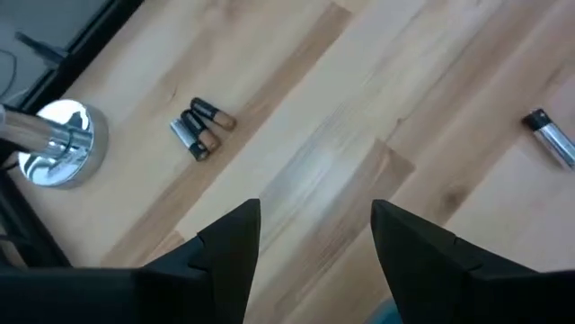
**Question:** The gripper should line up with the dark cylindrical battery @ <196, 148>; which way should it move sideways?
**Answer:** left

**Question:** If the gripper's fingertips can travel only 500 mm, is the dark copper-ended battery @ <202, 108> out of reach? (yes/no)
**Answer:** no

